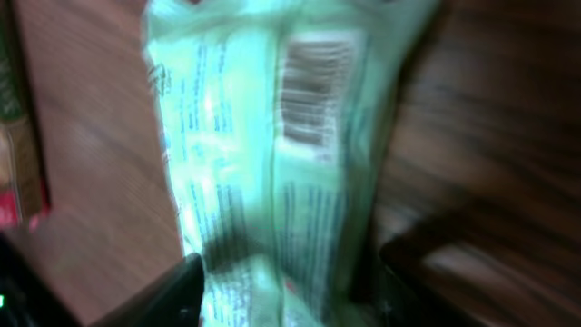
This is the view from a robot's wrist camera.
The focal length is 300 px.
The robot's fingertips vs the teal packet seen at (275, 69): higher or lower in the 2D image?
lower
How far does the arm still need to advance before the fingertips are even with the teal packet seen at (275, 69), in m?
0.008
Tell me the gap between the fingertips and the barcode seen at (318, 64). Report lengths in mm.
63
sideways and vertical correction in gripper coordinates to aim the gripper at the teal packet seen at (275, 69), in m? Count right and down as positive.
[-0.003, -0.061]
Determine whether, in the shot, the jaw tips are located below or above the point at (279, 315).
above
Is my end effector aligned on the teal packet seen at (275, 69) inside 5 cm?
no
